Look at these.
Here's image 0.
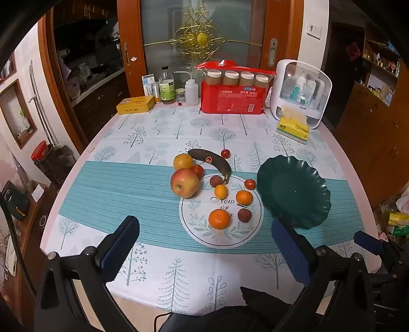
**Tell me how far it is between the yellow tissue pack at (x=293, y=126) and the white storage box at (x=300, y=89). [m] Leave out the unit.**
0.228

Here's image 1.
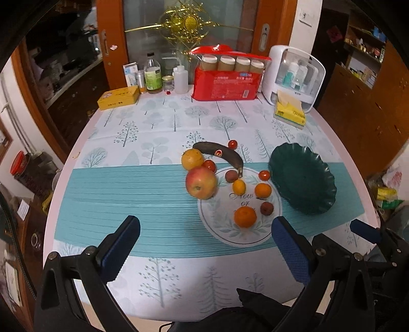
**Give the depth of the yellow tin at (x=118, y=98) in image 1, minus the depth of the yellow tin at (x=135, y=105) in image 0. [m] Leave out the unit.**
-0.113

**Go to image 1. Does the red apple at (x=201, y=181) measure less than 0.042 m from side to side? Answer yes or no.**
No.

